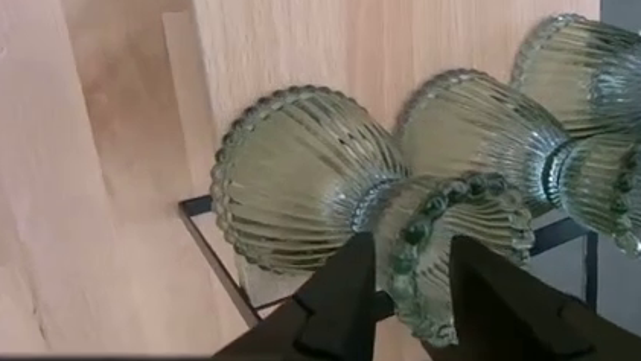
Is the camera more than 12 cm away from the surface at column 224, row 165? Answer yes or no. Yes
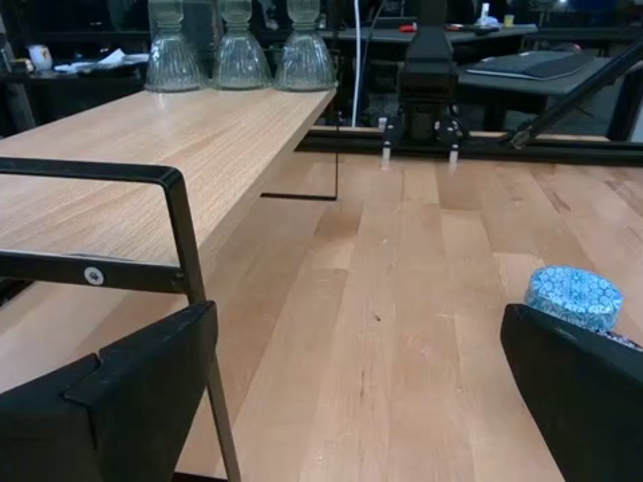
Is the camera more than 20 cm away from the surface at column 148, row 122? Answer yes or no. Yes
